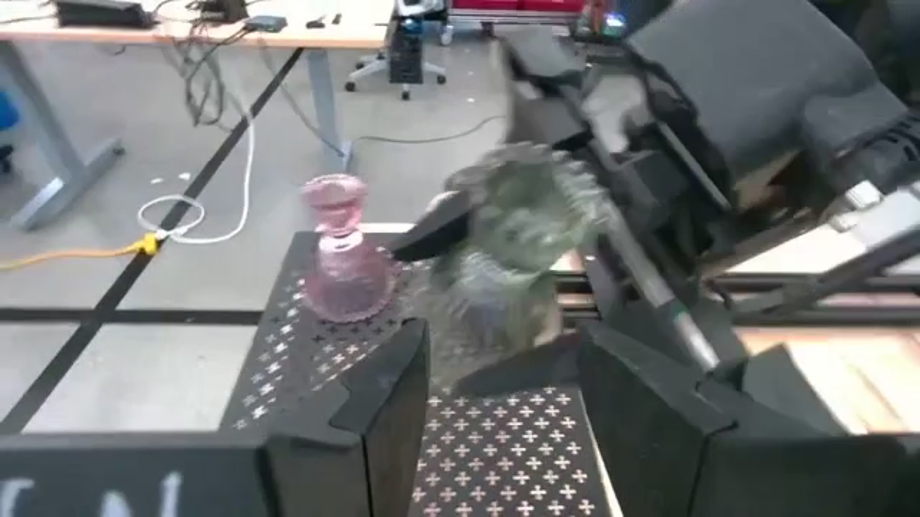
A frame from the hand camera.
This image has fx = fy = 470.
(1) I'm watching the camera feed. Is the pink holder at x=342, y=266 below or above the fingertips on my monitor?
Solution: In the frame, the pink holder at x=342, y=266 is above the fingertips.
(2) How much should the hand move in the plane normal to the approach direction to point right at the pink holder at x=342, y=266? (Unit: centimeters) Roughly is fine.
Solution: It's 9 cm to the left and 6 cm down in the gripper's frame.
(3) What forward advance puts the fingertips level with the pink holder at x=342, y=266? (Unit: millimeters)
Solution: 204 mm from the fingertips.
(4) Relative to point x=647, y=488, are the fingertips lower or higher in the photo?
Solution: In the photo, the fingertips appear higher than point x=647, y=488.
